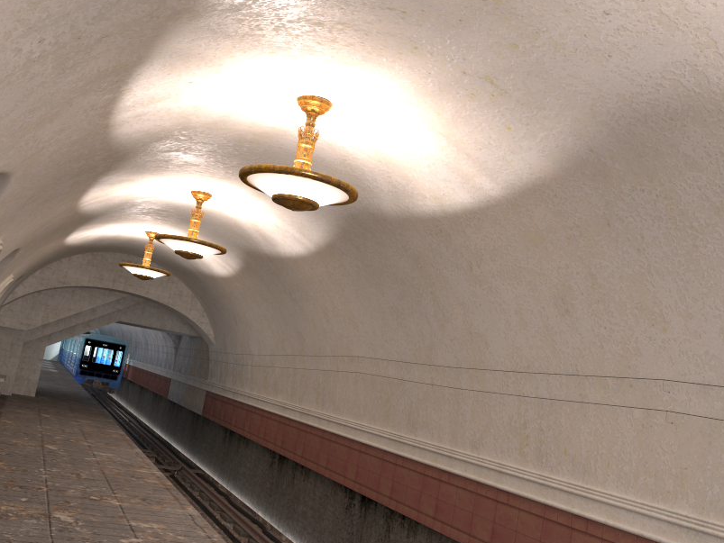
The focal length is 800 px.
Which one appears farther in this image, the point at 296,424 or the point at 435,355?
the point at 296,424

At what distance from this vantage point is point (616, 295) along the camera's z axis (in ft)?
20.9

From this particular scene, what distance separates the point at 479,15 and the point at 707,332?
2.73 m

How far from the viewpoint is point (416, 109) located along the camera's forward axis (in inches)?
251

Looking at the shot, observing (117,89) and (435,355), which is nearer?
(117,89)

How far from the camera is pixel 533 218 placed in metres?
6.74

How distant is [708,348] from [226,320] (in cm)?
1434

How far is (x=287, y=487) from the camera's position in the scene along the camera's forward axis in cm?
1417

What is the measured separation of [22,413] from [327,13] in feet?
46.0

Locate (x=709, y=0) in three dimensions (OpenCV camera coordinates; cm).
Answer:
(171, -134, 399)

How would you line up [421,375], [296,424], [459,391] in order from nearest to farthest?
[459,391] < [421,375] < [296,424]

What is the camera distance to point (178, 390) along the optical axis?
25.0 m

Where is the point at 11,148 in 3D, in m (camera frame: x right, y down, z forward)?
(-2.37, -0.83, 5.35)

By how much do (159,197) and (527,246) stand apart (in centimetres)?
654

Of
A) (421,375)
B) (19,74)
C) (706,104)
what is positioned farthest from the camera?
(421,375)

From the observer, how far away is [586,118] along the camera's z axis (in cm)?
537

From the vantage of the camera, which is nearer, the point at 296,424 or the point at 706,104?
the point at 706,104

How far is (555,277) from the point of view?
22.8 ft

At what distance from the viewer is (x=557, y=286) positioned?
22.9 feet

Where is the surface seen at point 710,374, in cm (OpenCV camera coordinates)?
(246, 72, 568)

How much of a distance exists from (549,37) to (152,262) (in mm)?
16745

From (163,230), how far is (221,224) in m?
2.62

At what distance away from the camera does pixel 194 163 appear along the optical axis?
30.8ft
